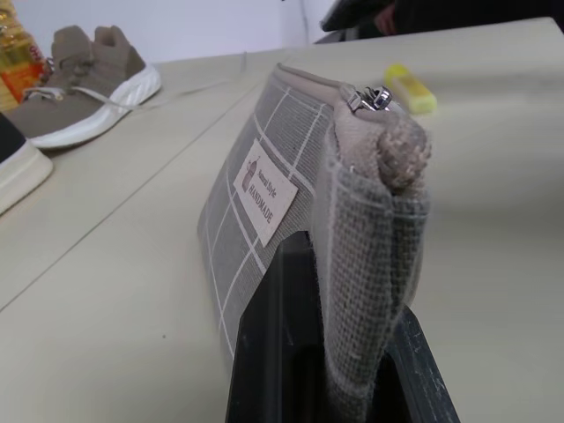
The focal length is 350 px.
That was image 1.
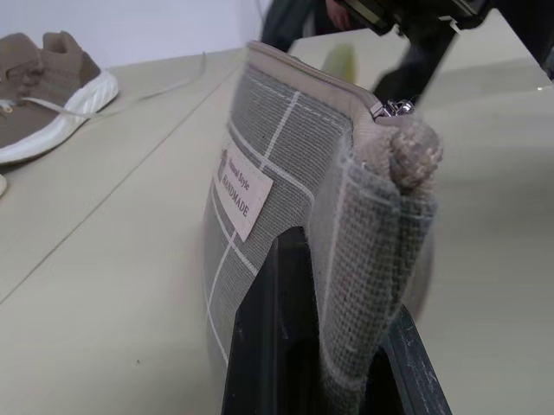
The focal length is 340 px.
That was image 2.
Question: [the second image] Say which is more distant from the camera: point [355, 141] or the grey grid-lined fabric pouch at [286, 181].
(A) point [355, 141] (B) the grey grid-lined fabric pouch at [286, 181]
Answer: (B)

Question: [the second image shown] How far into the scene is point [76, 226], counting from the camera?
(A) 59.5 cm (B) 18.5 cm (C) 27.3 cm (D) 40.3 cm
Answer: (C)

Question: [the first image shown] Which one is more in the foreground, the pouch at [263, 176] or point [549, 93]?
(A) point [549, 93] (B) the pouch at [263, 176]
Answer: (B)

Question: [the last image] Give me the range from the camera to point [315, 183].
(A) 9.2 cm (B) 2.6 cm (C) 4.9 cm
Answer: (A)

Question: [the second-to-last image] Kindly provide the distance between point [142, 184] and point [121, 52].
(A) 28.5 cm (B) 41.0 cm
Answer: (A)

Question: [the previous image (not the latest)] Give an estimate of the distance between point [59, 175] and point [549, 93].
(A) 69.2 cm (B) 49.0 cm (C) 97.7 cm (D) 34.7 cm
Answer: (B)

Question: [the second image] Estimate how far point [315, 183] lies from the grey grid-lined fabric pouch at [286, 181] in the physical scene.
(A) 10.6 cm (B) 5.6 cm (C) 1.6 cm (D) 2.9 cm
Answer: (C)

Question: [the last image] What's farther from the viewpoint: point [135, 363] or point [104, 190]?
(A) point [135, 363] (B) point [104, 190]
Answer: (B)

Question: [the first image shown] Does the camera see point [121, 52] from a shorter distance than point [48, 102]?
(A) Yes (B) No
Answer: (B)

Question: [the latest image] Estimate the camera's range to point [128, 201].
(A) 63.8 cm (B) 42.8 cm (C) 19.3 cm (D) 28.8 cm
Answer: (D)

